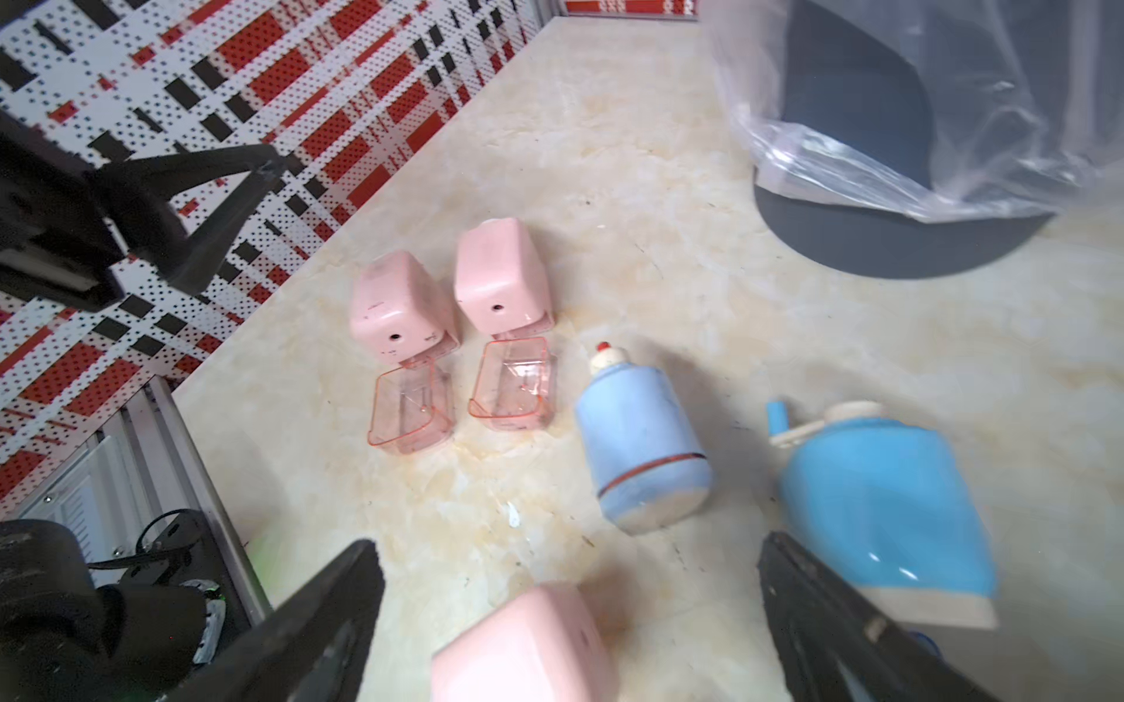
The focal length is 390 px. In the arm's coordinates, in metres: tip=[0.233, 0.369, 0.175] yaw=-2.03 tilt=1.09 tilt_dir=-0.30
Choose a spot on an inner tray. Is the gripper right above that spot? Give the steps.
Inner tray: at (514, 389)
Where the gripper would land: (648, 608)
Offset right in the image ≈ -0.091 m
Offset up in the image ≈ 0.140 m
Image right, in the arm's axes = (cos(yaw), sin(yaw)) = (cos(-2.03), sin(-2.03)) = (-0.443, -0.896)
Image up, in the arm's axes = (-sin(yaw), cos(yaw)) = (0.896, -0.443)
Move = offset right × image right + offset up × image up = -0.091 × (-0.443, -0.896) + 0.140 × (0.896, -0.443) = (0.166, 0.020) m
New position = tip + move = (0.233, 0.369) + (0.166, 0.020) = (0.399, 0.389) m
Length of the move = √(0.166² + 0.020²) = 0.167 m
Lined up (within 0.02 m)? 0.167 ≥ 0.02, so no
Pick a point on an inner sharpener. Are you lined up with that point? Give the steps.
Inner sharpener: at (501, 279)
Where the gripper would land: (648, 608)
Offset right in the image ≈ -0.072 m
Offset up in the image ≈ 0.177 m
Image right, in the arm's axes = (cos(yaw), sin(yaw)) = (cos(-2.03), sin(-2.03)) = (-0.443, -0.896)
Image up, in the arm's axes = (-sin(yaw), cos(yaw)) = (0.896, -0.443)
Move = offset right × image right + offset up × image up = -0.072 × (-0.443, -0.896) + 0.177 × (0.896, -0.443) = (0.190, -0.014) m
New position = tip + move = (0.233, 0.369) + (0.190, -0.014) = (0.423, 0.355) m
Length of the move = √(0.190² + (-0.014)²) = 0.191 m
Lined up (within 0.02 m)? 0.191 ≥ 0.02, so no
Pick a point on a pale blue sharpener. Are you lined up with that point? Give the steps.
Pale blue sharpener: at (641, 443)
Where the gripper would land: (648, 608)
Offset right in the image ≈ 0.014 m
Offset up in the image ≈ 0.056 m
Image right, in the arm's axes = (cos(yaw), sin(yaw)) = (cos(-2.03), sin(-2.03)) = (-0.443, -0.896)
Image up, in the arm's axes = (-sin(yaw), cos(yaw)) = (0.896, -0.443)
Move = offset right × image right + offset up × image up = 0.014 × (-0.443, -0.896) + 0.056 × (0.896, -0.443) = (0.044, -0.037) m
New position = tip + move = (0.233, 0.369) + (0.044, -0.037) = (0.277, 0.332) m
Length of the move = √(0.044² + (-0.037)²) = 0.057 m
Lined up (within 0.02 m)? 0.057 ≥ 0.02, so no
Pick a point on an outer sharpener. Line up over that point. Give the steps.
Outer sharpener: at (399, 305)
Where the gripper would land: (648, 608)
Offset right in the image ≈ -0.154 m
Offset up in the image ≈ 0.174 m
Image right, in the arm's axes = (cos(yaw), sin(yaw)) = (cos(-2.03), sin(-2.03)) = (-0.443, -0.896)
Image up, in the arm's axes = (-sin(yaw), cos(yaw)) = (0.896, -0.443)
Move = offset right × image right + offset up × image up = -0.154 × (-0.443, -0.896) + 0.174 × (0.896, -0.443) = (0.224, 0.061) m
New position = tip + move = (0.233, 0.369) + (0.224, 0.061) = (0.457, 0.430) m
Length of the move = √(0.224² + 0.061²) = 0.232 m
Lined up before moving (within 0.02 m)? 0.232 ≥ 0.02, so no
